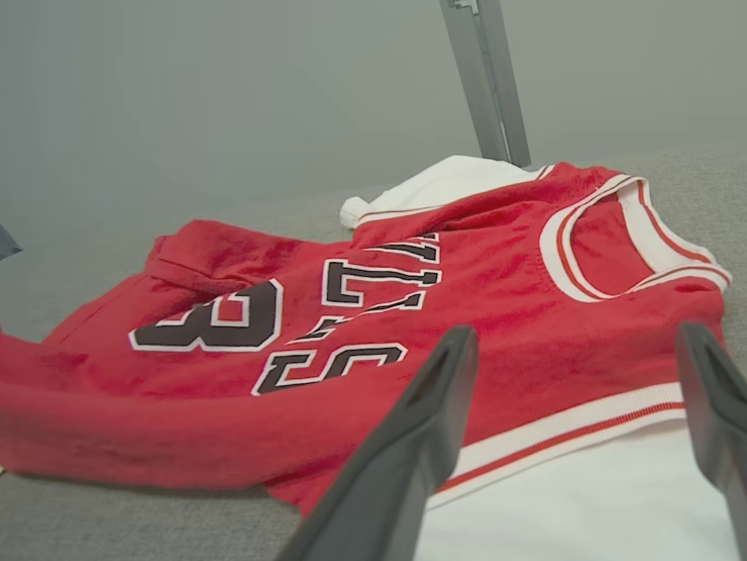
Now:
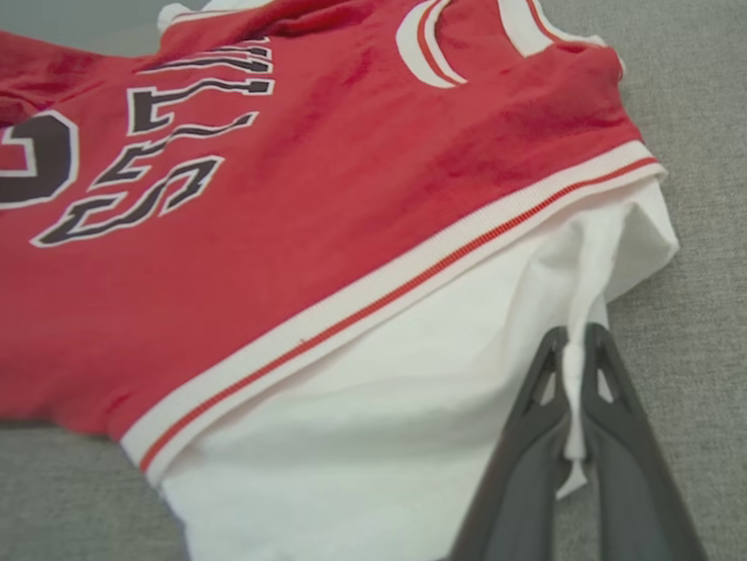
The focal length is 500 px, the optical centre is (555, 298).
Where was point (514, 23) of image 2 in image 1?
[639, 235]
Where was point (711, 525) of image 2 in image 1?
out of view
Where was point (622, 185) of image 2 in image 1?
out of view
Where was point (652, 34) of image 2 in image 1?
out of view
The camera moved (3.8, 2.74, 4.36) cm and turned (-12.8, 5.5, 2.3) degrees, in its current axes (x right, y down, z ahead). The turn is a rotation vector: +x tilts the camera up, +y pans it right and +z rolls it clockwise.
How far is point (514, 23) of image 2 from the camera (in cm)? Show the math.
In image 1: (639, 235)
Lens distortion: small
Corrected for the turn = (639, 235) rotated by (12.8, -5.5, -2.3) degrees = (588, 115)
Shift in y = 115 - 23 = 92 px
Pixels from centre = 115 - 298 = -183 px
Depth = (focal length × move down - pixels from centre × move ahead) / shift = (500 × 2.74 - (-183) × 4.36) / 92 = (1370 - (-797.88)) / 92 = 2167.88 / 92 = 23.6 cm
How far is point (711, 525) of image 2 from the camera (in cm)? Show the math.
In image 1: out of view, so can't triangulate
Depth ≈ 11.0 cm
